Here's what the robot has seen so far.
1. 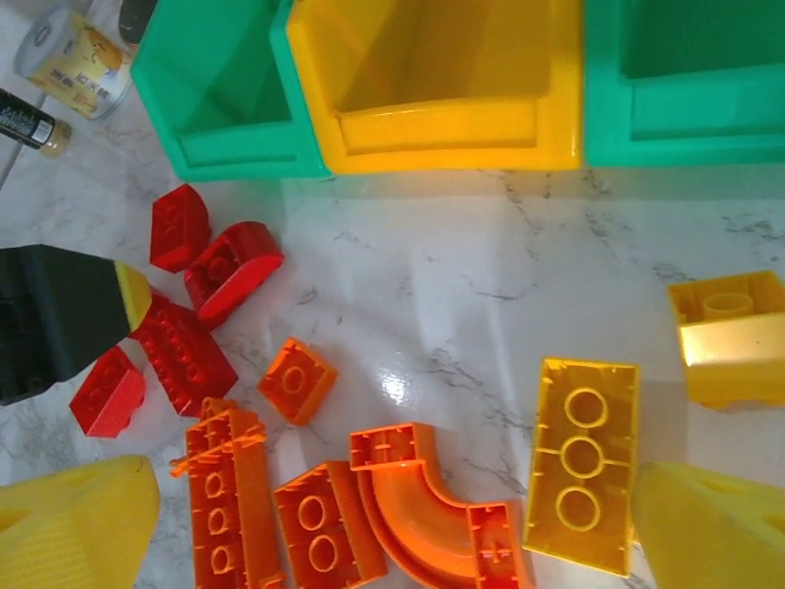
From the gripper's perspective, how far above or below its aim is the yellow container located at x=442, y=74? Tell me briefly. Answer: Moving 0.074 metres up aligns it.
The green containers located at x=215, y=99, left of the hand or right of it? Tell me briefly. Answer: Pretty sure it's left.
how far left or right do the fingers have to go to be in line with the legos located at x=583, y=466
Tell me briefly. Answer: That's 0.061 metres to the right.
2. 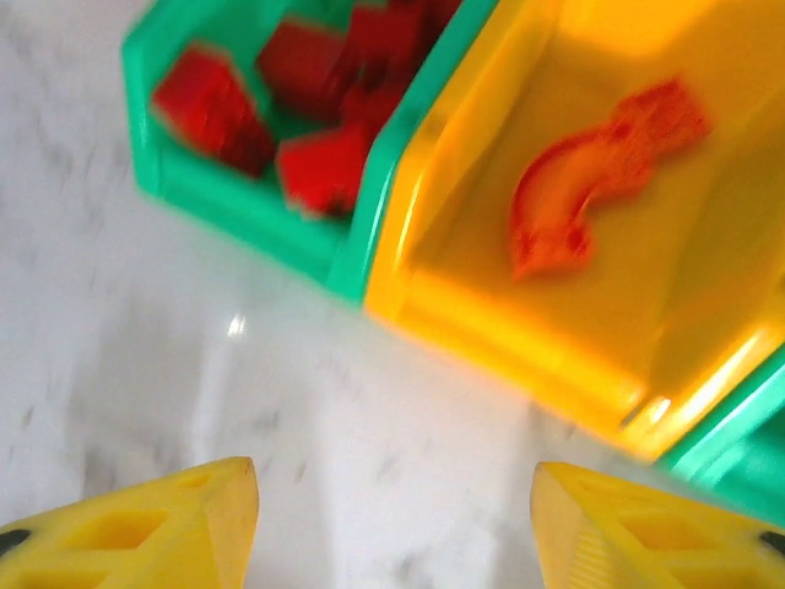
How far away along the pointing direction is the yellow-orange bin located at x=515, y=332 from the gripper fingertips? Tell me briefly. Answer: 0.080 metres.
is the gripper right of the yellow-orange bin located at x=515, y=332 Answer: Nope
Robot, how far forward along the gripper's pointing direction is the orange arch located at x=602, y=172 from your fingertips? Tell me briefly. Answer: Something like 0.147 metres.
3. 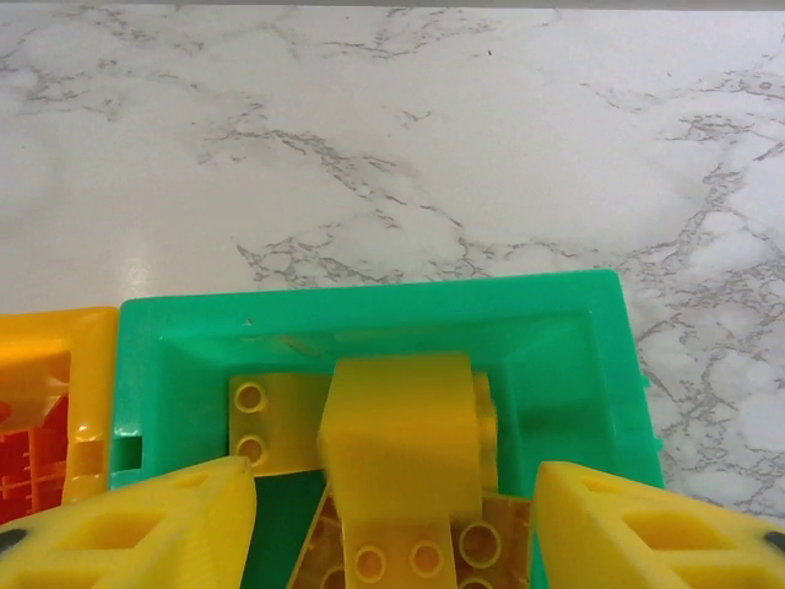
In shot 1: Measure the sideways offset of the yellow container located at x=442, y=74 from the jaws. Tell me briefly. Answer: Around 0.024 metres to the right.
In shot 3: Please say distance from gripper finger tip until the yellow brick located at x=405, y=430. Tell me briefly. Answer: 0.031 metres in a straight line.
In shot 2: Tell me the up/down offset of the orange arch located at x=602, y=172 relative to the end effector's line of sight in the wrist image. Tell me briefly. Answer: Moving 0.034 metres up aligns it.
